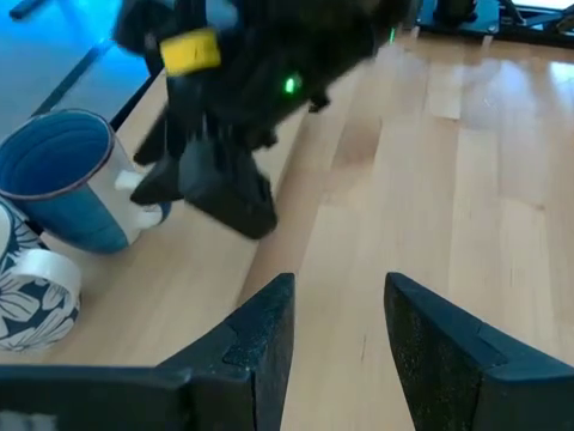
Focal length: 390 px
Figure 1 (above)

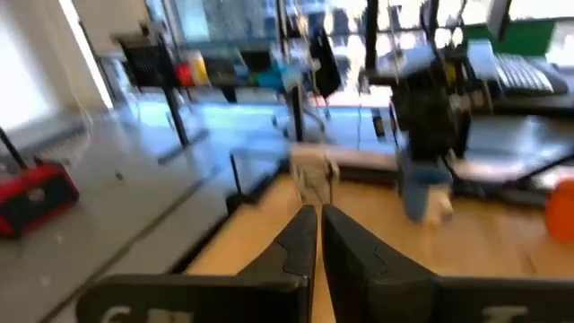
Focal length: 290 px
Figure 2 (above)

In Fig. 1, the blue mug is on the left.
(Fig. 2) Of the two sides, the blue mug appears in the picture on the right.
